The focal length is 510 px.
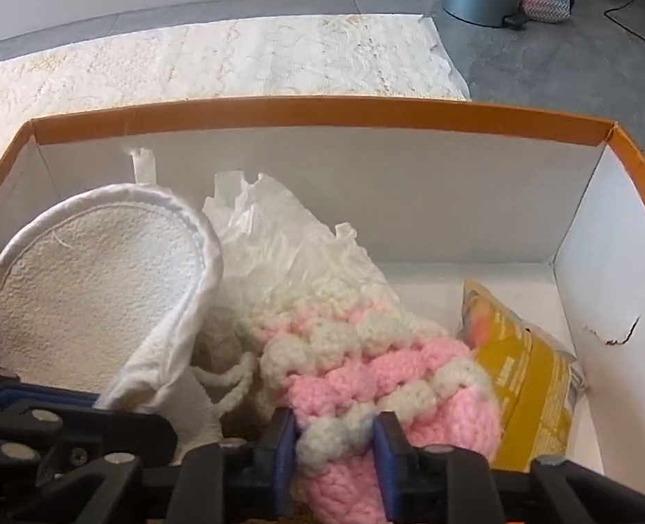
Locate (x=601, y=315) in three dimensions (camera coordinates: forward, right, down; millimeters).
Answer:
(237, 142, 25)

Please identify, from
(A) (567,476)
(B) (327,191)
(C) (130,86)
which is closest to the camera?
(A) (567,476)

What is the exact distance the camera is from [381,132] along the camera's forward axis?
0.23m

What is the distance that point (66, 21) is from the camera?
58.32 inches

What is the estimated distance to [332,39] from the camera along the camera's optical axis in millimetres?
494

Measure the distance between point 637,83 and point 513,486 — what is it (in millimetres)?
1645

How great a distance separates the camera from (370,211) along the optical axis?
26.7 centimetres

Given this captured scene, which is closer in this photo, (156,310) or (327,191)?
(156,310)

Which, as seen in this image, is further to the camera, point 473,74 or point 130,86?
point 473,74

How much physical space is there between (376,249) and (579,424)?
0.15 m

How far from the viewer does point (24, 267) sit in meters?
0.17

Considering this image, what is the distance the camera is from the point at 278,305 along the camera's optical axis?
163 millimetres

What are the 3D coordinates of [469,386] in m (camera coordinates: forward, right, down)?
(0.149, 0.044, 0.037)

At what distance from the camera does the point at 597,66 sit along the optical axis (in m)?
1.35

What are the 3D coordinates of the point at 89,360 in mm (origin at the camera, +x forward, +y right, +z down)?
(159, -78, 32)

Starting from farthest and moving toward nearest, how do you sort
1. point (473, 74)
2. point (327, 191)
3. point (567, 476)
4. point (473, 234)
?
point (473, 74) > point (473, 234) > point (327, 191) > point (567, 476)

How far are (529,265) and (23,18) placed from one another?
1.83 metres

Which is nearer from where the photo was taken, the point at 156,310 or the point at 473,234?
the point at 156,310

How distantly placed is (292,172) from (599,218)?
15.8 centimetres

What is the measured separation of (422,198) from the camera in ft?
0.85

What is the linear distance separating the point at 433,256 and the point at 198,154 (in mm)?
145

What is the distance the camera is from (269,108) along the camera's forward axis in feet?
0.72

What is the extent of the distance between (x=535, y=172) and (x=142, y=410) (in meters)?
0.21
